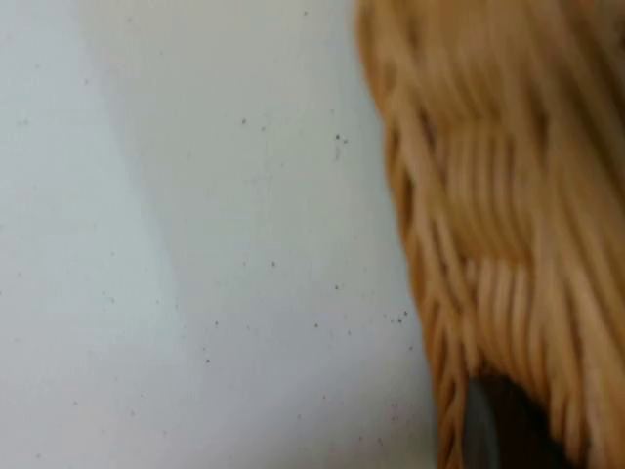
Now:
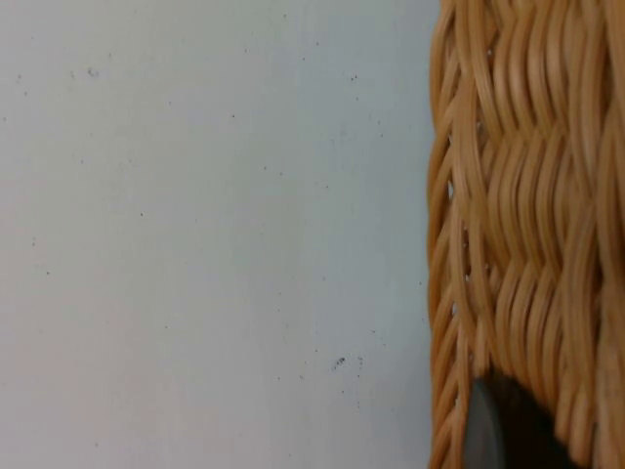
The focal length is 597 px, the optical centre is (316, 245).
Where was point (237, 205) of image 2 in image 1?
out of view
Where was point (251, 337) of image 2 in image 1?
out of view
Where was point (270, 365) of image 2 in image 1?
out of view
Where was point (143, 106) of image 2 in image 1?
out of view
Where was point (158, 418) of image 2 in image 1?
out of view
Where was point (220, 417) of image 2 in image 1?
out of view
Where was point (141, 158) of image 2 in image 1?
out of view
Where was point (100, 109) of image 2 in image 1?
out of view
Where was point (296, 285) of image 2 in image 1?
out of view
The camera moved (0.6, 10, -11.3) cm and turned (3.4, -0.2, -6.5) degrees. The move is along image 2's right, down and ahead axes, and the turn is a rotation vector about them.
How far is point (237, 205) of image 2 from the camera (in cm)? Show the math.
Match in image 1: out of view, so can't triangulate
Depth by eye ≈ 23.1 cm
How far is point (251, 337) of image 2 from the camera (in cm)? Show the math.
Match in image 1: out of view, so can't triangulate
Depth by eye ≈ 23.4 cm
